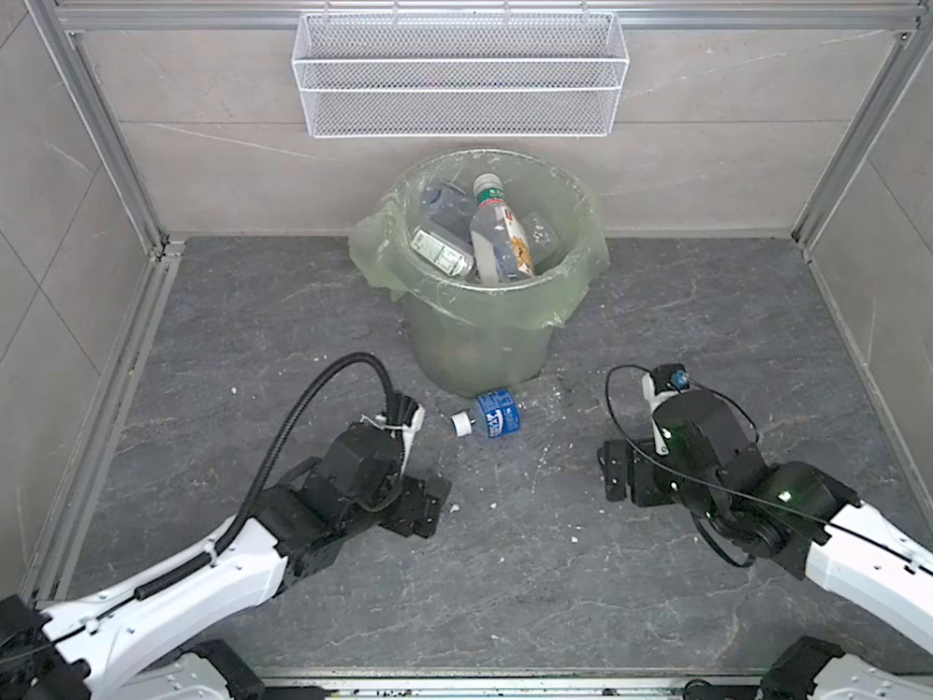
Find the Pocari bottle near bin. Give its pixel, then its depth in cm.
(499, 414), 93.8 cm
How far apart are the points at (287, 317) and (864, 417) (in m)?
0.897
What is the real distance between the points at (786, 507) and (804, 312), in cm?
68.1
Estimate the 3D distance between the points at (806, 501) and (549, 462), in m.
0.431
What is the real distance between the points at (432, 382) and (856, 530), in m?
0.611
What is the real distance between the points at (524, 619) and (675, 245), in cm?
69.8
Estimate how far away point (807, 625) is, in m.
0.824
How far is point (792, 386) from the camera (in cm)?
103.9
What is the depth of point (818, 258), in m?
1.263
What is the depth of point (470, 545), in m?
0.884
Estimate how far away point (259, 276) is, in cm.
117.1
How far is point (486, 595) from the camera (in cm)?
84.3
